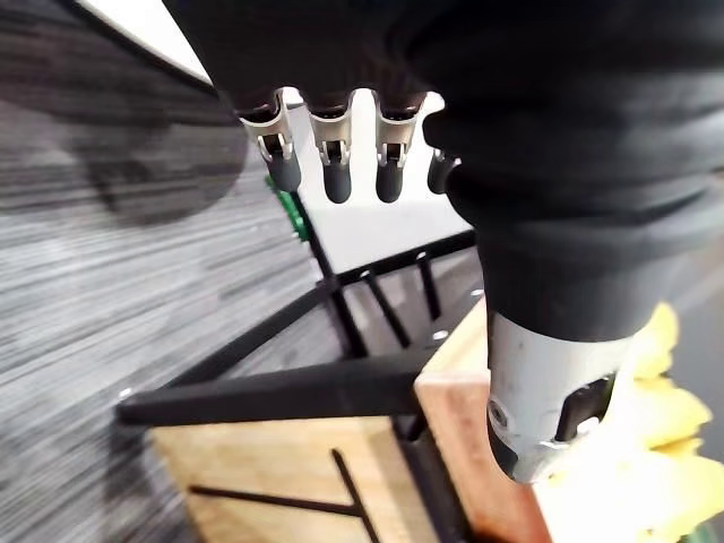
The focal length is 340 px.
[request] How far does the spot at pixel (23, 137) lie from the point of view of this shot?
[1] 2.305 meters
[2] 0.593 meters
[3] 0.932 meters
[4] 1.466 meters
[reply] [2] 0.593 meters
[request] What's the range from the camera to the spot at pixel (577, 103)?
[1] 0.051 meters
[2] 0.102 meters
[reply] [1] 0.051 meters
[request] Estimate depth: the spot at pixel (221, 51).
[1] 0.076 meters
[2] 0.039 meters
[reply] [1] 0.076 meters
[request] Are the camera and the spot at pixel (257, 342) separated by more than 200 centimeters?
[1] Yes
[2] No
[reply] [2] No
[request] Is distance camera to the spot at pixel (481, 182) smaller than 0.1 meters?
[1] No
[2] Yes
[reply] [2] Yes
